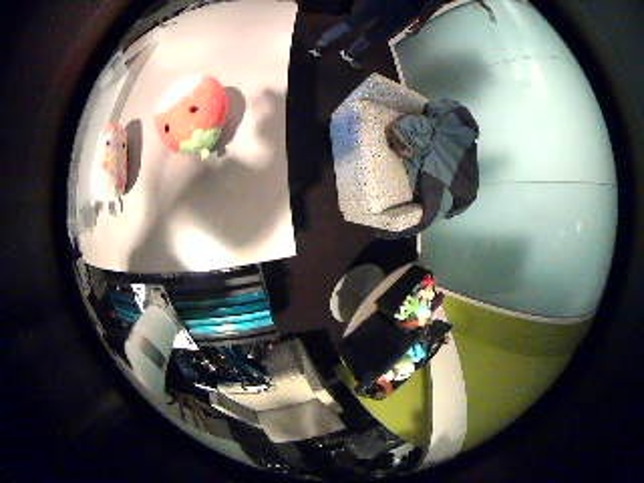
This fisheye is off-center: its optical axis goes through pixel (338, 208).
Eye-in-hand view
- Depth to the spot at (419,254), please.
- About 188.7 cm.
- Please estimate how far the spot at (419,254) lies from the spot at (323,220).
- About 154.0 cm.
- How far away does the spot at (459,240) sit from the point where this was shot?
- About 142.1 cm.
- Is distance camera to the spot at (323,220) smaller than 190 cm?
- Yes.
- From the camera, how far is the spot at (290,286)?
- About 102.0 cm.
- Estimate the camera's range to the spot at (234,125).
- About 21.5 cm.
